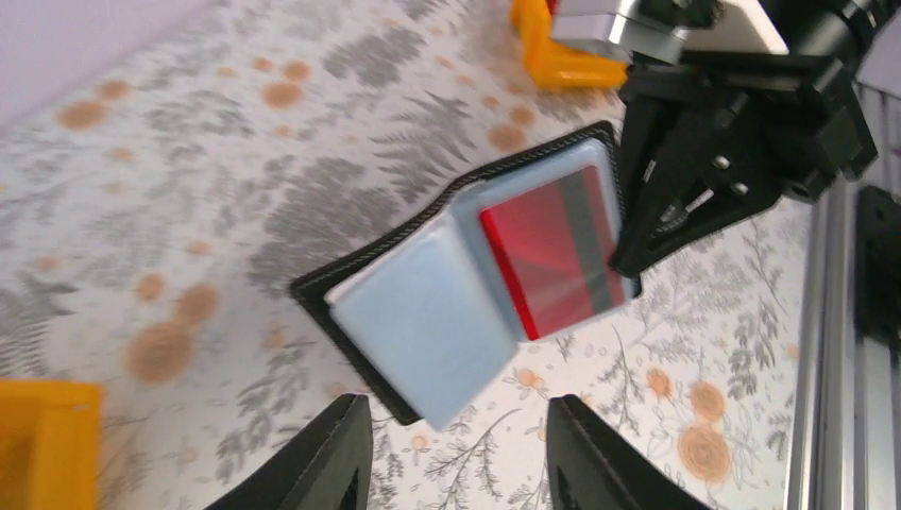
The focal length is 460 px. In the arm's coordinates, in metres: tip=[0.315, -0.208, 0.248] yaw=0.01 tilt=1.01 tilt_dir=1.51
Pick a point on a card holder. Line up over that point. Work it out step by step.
Card holder: pixel (411, 302)
Spot straight below the gripper: (420, 507)
Error right in the image ≈ -0.012 m
Error up in the image ≈ 0.063 m
Image right, in the arm's axes = (cos(yaw), sin(yaw)) = (cos(0.01), sin(0.01)) = (1.000, 0.010)
Image up, in the arm's axes = (-sin(yaw), cos(yaw)) = (-0.010, 1.000)
Move = error right × image right + error up × image up = -0.012 × (1.000, 0.010) + 0.063 × (-0.010, 1.000) = (-0.013, 0.063) m
Target = tip + move = (0.315, -0.208) + (-0.013, 0.063) = (0.302, -0.145) m
Length of the move = √((-0.013)² + 0.063²) = 0.064 m
Lined up to begin with (within 0.02 m)? 0.064 ≥ 0.02, so no
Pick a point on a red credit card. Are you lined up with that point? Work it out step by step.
Red credit card: pixel (548, 228)
Spot straight below the gripper: (420, 507)
Error right in the image ≈ 0.046 m
Error up in the image ≈ 0.098 m
Image right, in the arm's axes = (cos(yaw), sin(yaw)) = (cos(0.01), sin(0.01)) = (1.000, 0.010)
Image up, in the arm's axes = (-sin(yaw), cos(yaw)) = (-0.010, 1.000)
Move = error right × image right + error up × image up = 0.046 × (1.000, 0.010) + 0.098 × (-0.010, 1.000) = (0.045, 0.098) m
Target = tip + move = (0.315, -0.208) + (0.045, 0.098) = (0.360, -0.110) m
Length of the move = √(0.045² + 0.098²) = 0.108 m
Lined up (within 0.02 m)? 0.108 ≥ 0.02, so no
